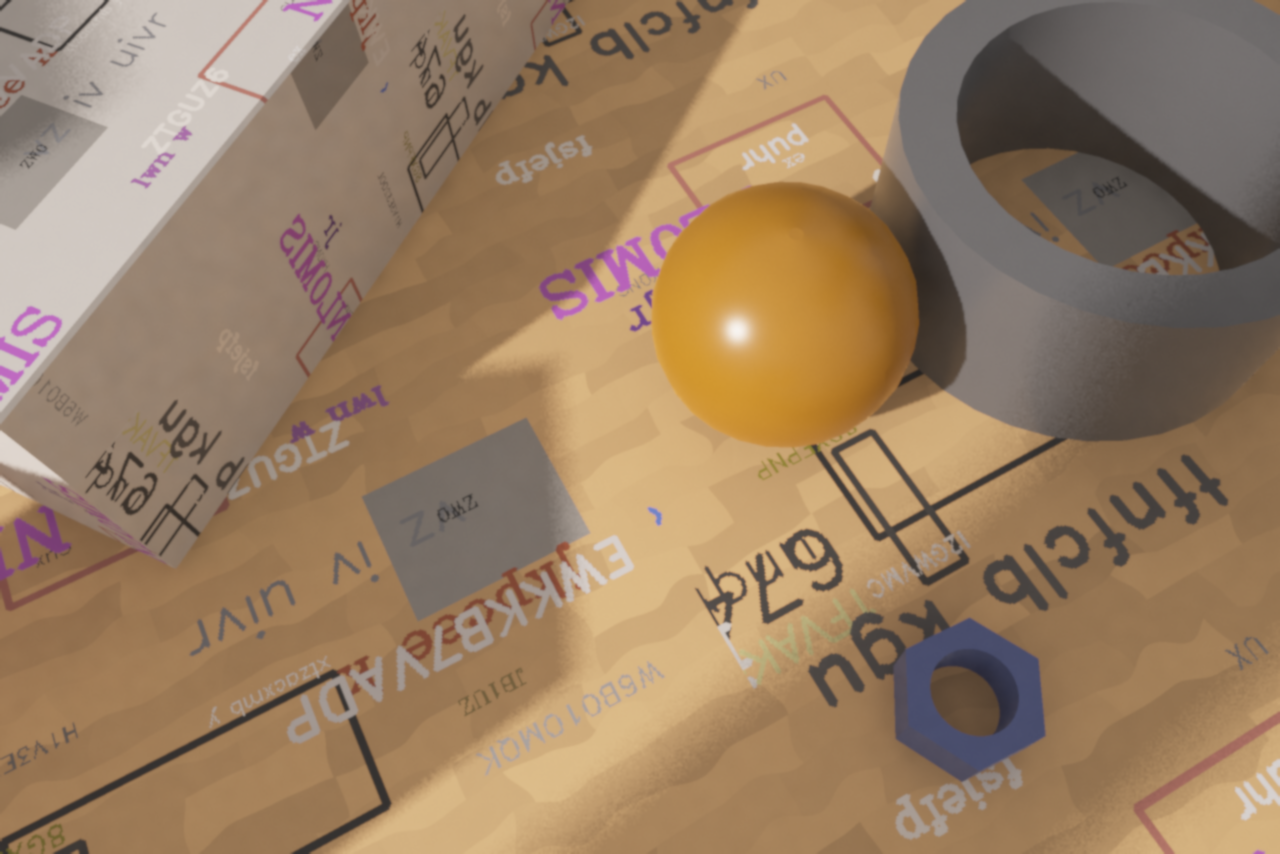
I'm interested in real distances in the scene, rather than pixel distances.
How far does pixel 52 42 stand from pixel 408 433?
0.355 ft

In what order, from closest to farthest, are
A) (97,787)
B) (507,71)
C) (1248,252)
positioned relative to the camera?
(97,787)
(1248,252)
(507,71)

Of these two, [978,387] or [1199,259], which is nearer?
[978,387]

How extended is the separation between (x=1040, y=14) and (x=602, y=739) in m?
0.188

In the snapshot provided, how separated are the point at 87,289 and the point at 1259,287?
0.217m

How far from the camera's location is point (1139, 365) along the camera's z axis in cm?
20.9

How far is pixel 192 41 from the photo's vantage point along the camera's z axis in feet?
0.686

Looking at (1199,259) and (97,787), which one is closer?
(97,787)

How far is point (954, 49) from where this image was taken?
231 millimetres

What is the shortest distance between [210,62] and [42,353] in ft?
0.227

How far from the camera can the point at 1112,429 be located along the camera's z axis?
0.234 meters

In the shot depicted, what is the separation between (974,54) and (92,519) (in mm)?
217

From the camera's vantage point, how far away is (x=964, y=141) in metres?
0.265

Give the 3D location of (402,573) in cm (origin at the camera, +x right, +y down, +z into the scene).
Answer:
(-5.3, 3.2, 23.0)

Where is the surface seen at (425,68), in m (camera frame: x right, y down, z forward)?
(-0.052, -0.086, 0.250)

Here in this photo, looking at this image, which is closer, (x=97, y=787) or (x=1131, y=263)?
(x=97, y=787)

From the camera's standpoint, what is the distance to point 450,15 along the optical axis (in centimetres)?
25.2

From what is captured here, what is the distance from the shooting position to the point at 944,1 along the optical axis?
306mm

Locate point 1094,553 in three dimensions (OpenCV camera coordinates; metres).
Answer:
(0.099, 0.028, 0.227)

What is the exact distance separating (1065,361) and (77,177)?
0.196 m

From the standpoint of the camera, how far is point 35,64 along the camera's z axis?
20.7 cm

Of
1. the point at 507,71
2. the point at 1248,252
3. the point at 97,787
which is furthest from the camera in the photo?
the point at 507,71

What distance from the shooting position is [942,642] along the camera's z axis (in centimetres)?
20.5
